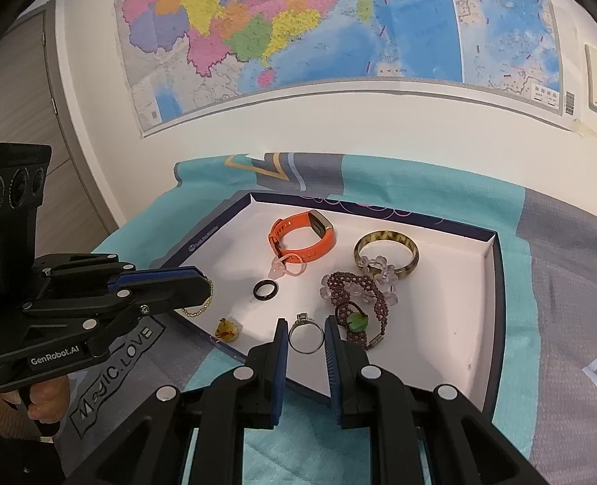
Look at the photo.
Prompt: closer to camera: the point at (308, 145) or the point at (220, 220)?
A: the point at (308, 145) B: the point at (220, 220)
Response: B

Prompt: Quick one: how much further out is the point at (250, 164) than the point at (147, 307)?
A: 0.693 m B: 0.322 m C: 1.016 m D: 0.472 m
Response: B

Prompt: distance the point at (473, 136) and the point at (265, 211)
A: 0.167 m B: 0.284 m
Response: B

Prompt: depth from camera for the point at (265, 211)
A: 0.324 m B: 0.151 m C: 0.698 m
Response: A

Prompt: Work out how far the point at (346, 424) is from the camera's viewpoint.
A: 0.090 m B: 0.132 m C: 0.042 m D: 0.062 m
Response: D

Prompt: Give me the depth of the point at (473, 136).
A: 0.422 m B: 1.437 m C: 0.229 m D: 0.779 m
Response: C

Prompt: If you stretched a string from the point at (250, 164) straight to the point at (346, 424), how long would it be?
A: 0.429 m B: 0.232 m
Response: A

